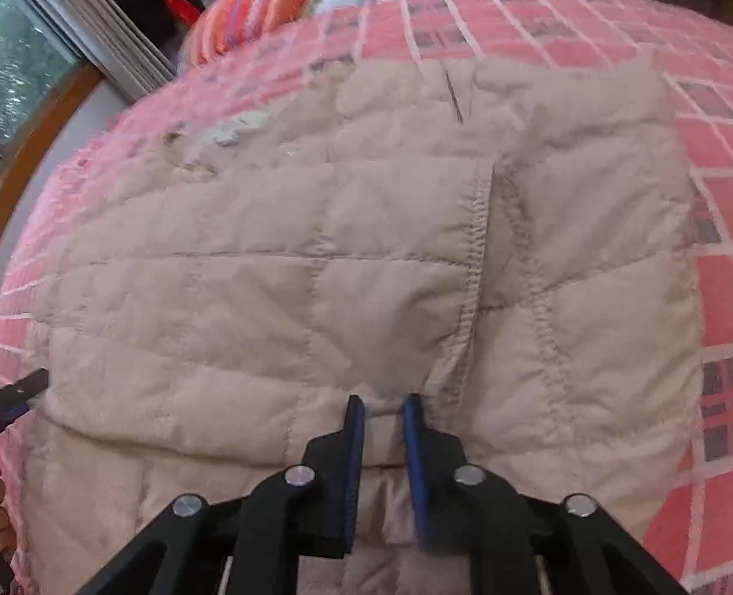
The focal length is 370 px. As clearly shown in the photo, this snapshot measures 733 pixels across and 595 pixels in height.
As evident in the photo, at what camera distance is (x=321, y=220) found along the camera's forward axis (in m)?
0.142

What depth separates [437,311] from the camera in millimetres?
115

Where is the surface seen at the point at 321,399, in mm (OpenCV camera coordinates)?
(-15, 35, 121)

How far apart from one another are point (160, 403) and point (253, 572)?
115mm

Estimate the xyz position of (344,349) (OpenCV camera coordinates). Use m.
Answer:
(-0.007, 0.018, 0.124)

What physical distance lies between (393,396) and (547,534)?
0.067 metres

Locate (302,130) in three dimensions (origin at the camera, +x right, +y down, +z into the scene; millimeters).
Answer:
(-43, -110, 220)

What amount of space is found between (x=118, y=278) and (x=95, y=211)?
0.209 metres

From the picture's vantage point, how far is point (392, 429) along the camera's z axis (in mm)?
109

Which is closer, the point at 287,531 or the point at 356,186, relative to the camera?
the point at 287,531

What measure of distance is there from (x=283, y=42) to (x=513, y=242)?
0.404 metres

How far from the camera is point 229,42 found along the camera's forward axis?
2.962ft

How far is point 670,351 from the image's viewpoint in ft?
0.273

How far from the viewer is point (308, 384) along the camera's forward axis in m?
0.125

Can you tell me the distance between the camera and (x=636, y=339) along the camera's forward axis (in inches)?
3.51

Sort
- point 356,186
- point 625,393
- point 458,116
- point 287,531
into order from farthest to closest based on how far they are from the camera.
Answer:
1. point 458,116
2. point 356,186
3. point 625,393
4. point 287,531

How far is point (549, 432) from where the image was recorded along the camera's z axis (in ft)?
0.314

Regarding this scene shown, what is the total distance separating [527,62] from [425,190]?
0.177 m

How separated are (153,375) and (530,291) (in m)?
0.160

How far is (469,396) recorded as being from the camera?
0.110m

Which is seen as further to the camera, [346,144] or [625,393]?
[346,144]

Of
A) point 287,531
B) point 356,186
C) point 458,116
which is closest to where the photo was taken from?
point 287,531

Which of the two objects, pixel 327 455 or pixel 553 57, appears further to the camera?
pixel 553 57
